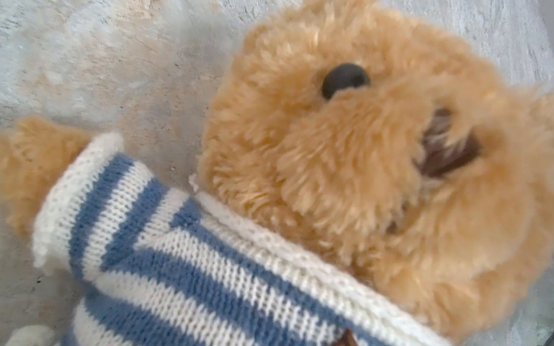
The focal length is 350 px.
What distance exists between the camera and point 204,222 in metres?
0.10

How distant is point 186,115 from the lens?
0.18 metres

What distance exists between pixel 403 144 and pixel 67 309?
0.425 ft

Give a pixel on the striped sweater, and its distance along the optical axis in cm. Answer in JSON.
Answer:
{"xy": [205, 308], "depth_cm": 8.6}

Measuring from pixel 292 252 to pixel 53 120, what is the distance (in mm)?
115

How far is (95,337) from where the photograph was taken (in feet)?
0.27

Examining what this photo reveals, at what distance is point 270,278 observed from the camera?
0.09 meters

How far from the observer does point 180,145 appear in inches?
6.83

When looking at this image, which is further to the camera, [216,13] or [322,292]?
[216,13]

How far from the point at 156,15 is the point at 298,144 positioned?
127 millimetres

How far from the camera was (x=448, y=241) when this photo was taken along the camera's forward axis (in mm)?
96

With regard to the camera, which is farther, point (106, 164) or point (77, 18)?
point (77, 18)

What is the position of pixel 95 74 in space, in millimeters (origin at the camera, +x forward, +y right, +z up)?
(158, -83, 41)

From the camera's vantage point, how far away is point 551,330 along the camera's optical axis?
0.36 metres

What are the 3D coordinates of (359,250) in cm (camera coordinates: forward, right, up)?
(9.9, 2.2, -2.1)

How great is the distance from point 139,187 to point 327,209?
5.7 centimetres

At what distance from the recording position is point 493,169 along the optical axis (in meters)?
0.10
